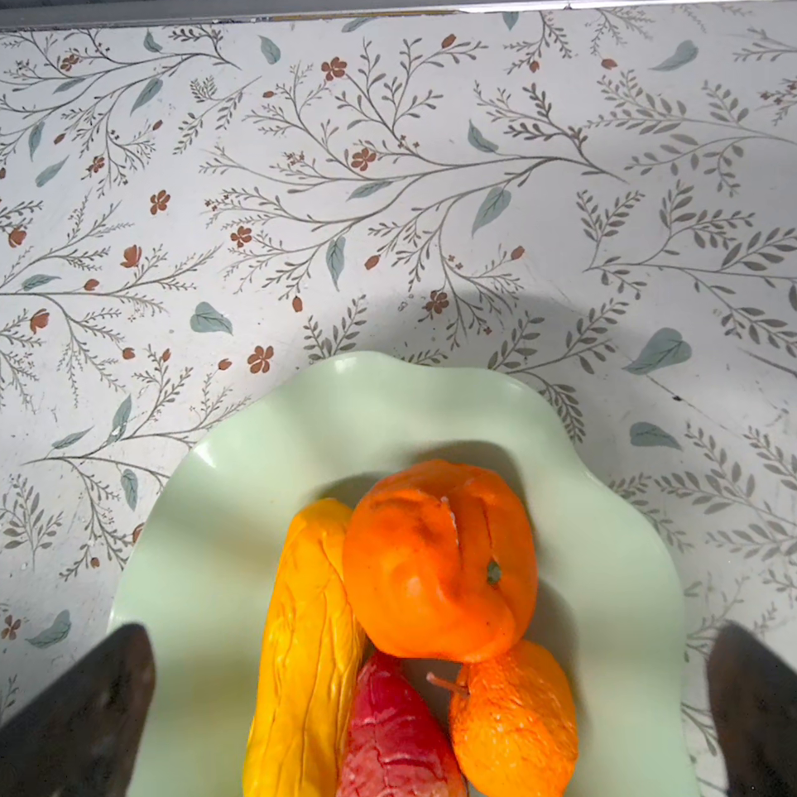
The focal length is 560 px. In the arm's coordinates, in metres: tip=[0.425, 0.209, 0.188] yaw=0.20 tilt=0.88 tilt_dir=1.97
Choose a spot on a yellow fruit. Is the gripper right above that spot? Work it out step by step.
Yellow fruit: pixel (314, 643)
Going straight down, the gripper lands at: (504, 617)
Offset right in the picture ≈ -0.080 m
Offset up in the picture ≈ -0.010 m
Picture right, in the arm's axes = (cos(yaw), sin(yaw)) = (cos(0.20), sin(0.20)) = (0.980, 0.199)
Picture up, in the arm's axes = (-sin(yaw), cos(yaw)) = (-0.199, 0.980)
Move = offset right × picture right + offset up × picture up = -0.080 × (0.980, 0.199) + (-0.010) × (-0.199, 0.980) = (-0.076, -0.026) m
New position = tip + move = (0.425, 0.209) + (-0.076, -0.026) = (0.349, 0.183) m
Length of the move = √((-0.076)² + (-0.026)²) = 0.080 m
Lined up (within 0.02 m)? 0.080 ≥ 0.02, so no
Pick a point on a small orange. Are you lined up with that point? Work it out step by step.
Small orange: pixel (513, 712)
Going straight down, the gripper lands at: (504, 617)
Offset right in the picture ≈ 0.001 m
Offset up in the picture ≈ -0.029 m
Picture right, in the arm's axes = (cos(yaw), sin(yaw)) = (cos(0.20), sin(0.20)) = (0.980, 0.199)
Picture up, in the arm's axes = (-sin(yaw), cos(yaw)) = (-0.199, 0.980)
Move = offset right × picture right + offset up × picture up = 0.001 × (0.980, 0.199) + (-0.029) × (-0.199, 0.980) = (0.007, -0.028) m
New position = tip + move = (0.425, 0.209) + (0.007, -0.028) = (0.432, 0.181) m
Length of the move = √(0.007² + (-0.028)²) = 0.029 m
Lined up (within 0.02 m)? 0.029 ≥ 0.02, so no
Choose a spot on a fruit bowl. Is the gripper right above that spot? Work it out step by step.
Fruit bowl: pixel (370, 415)
Going straight down, the gripper lands at: (504, 617)
Offset right in the picture ≈ -0.053 m
Offset up in the picture ≈ 0.073 m
Picture right, in the arm's axes = (cos(yaw), sin(yaw)) = (cos(0.20), sin(0.20)) = (0.980, 0.199)
Picture up, in the arm's axes = (-sin(yaw), cos(yaw)) = (-0.199, 0.980)
Move = offset right × picture right + offset up × picture up = -0.053 × (0.980, 0.199) + 0.073 × (-0.199, 0.980) = (-0.066, 0.061) m
New position = tip + move = (0.425, 0.209) + (-0.066, 0.061) = (0.359, 0.270) m
Length of the move = √((-0.066)² + 0.061²) = 0.090 m
Lined up (within 0.02 m)? 0.090 ≥ 0.02, so no
